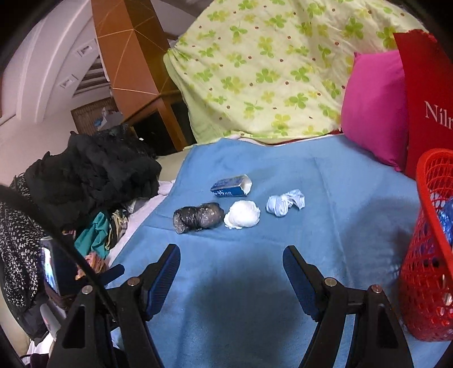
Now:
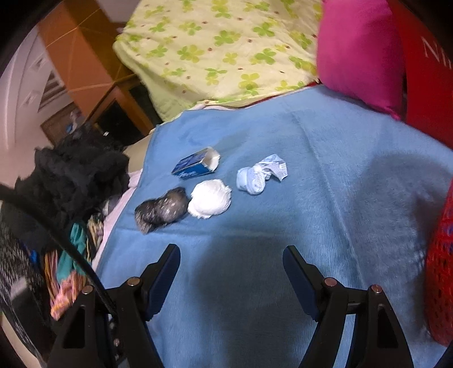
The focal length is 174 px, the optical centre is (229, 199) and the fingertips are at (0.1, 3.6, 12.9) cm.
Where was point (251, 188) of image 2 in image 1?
[278, 211]
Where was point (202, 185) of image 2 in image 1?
[239, 203]
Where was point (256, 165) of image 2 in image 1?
[283, 195]
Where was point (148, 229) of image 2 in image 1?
[183, 230]
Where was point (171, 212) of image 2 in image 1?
[209, 220]
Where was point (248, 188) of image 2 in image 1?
[275, 211]
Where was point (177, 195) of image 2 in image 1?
[216, 207]
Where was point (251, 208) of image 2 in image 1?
[275, 226]
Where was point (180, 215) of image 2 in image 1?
[215, 224]
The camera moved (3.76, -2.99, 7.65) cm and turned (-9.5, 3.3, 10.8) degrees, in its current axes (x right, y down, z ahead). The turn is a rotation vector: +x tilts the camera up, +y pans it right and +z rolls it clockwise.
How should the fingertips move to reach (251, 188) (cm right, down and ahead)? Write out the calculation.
Same point in image 1: (278, 211)
Lens distortion: too large to triangulate
Estimated depth ≈ 23.7 cm
Right of the camera = (x - centre x) × depth / focal length = (251 - 229) × 23.7 / 174 = 3.0 cm
Down from the camera = (y - centre y) × depth / focal length = (188 - 199) × 23.7 / 174 = -1.5 cm
Offset = (right, down, depth) - fingertips = (3.0, -1.5, 23.7) - (0.1, 3.6, 12.9) = (2.9, -5.1, 10.8) cm
Between the fingers? no
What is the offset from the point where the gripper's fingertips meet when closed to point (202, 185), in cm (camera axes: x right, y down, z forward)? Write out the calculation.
Same point in image 1: (239, 203)
Lens distortion: small
With the camera's turn undone = (239, 203) rotated by (9.5, -3.3, -10.8) degrees = (227, 173)
Shift in x = 227 - 202 = 25 px
Pixels from centre = 227 - 229 = -2 px
Depth = (focal length × move right - pixels from centre × move ahead) / shift = (174 × 3.76 - (-2) × 7.65) / 25 = (654.24 - (-15.3)) / 25 = 669.54 / 25 = 26.8 cm
Right of the camera = (x - centre x) × depth / focal length = (202 - 229) × 26.8 / 174 = -4.2 cm
Down from the camera = (y - centre y) × depth / focal length = (185 - 199) × 26.8 / 174 = -2.2 cm
Offset = (right, down, depth) - fingertips = (-4.2, -2.2, 26.8) - (0.1, 3.6, 12.9) = (-4.3, -5.8, 13.9) cm
Between the fingers? no
